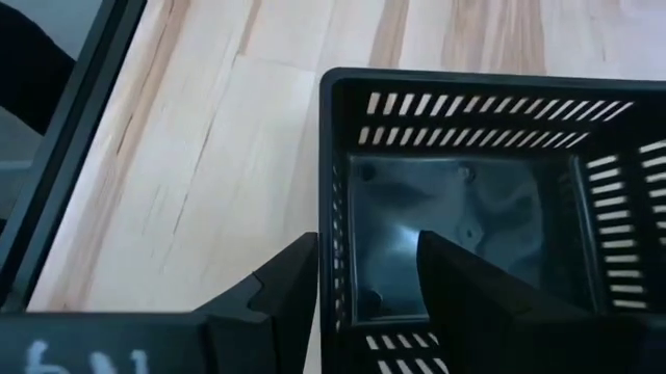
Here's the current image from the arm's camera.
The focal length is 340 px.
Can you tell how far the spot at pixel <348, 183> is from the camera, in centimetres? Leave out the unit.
16.5
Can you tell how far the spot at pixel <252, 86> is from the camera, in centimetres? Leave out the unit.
18.3
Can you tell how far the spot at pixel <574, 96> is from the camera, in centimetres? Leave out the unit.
12.6
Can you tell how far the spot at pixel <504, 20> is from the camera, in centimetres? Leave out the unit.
20.7
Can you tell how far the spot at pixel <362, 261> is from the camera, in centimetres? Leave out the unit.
15.8
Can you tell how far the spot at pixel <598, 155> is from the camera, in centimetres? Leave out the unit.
16.4
